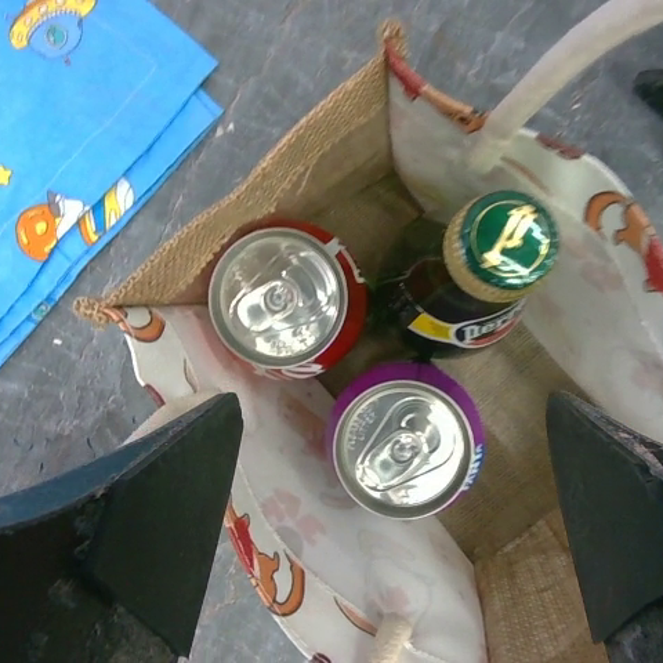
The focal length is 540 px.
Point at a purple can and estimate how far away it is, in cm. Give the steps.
Position in the image: (405, 431)
Edges: (372, 371), (441, 509)
Apparent span = √((441 - 372)² + (509 - 371)²) = 154 px
Actual span ≈ 6.0 cm
Distance from the camera = focal length · actual span / apparent span = 540 · 6.0 / 154 = 21.0 cm
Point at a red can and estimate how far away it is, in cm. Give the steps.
Position in the image: (287, 289)
Edges: (234, 245), (344, 354)
Apparent span = √((344 - 234)² + (354 - 245)²) = 155 px
Actual span ≈ 5.9 cm
Distance from the camera = focal length · actual span / apparent span = 540 · 5.9 / 155 = 20.6 cm
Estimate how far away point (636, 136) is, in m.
0.313
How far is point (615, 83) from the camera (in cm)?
31.3
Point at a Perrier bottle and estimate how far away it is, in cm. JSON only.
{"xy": [456, 279], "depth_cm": 14.3}
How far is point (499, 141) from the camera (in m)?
0.169
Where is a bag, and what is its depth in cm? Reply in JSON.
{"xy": [358, 586], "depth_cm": 21.3}
